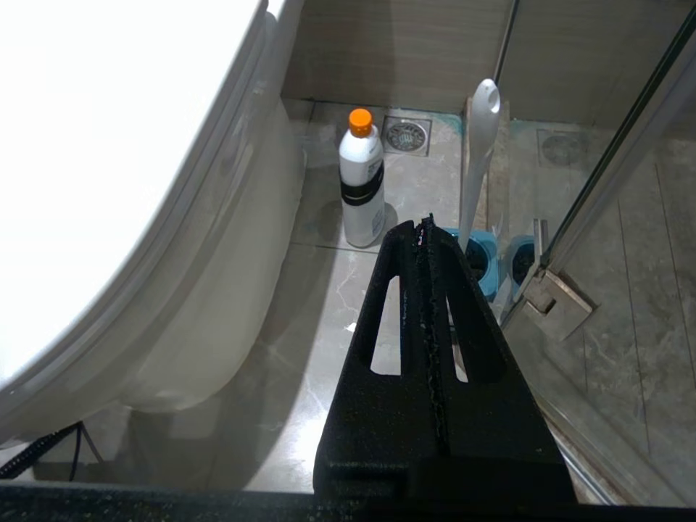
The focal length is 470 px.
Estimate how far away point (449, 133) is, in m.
0.973
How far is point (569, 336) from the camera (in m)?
0.463
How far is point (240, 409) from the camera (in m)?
0.701
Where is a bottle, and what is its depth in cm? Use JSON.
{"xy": [362, 147], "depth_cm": 64.1}
